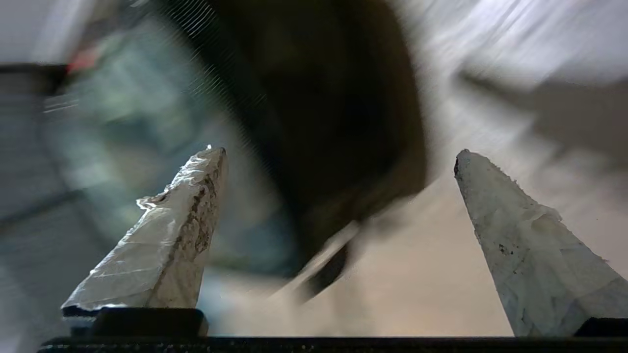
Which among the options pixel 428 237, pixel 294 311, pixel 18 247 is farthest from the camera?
pixel 18 247

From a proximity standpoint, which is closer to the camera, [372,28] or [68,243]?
[372,28]

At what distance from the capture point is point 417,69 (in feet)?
0.819

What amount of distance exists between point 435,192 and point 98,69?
281 millimetres

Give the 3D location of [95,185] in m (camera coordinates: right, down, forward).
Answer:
(-0.215, 0.007, 0.307)

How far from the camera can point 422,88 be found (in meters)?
0.252

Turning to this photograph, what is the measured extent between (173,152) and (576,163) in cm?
26.6

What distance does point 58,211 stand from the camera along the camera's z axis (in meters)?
0.624

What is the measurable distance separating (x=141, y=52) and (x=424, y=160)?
8.79 inches

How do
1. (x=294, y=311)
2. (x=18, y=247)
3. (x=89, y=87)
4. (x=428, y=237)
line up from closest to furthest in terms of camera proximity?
1. (x=89, y=87)
2. (x=428, y=237)
3. (x=294, y=311)
4. (x=18, y=247)

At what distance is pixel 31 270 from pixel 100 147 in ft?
1.689

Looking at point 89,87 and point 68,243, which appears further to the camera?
point 68,243

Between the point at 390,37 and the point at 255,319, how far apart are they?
1.752 ft

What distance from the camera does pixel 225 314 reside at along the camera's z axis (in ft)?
2.211

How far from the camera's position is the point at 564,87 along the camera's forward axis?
198 mm

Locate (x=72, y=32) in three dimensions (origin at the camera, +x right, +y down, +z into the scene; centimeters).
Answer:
(-39.7, -23.7, 51.2)

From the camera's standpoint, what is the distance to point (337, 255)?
38.5 centimetres

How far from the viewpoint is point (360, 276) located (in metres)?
0.376

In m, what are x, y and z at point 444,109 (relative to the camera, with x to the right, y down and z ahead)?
(0.101, -0.054, 0.248)

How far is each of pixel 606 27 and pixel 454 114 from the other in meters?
0.095

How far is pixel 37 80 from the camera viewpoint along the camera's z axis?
61.0 cm

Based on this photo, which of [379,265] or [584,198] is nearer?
[584,198]

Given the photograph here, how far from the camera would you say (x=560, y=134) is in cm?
20.9
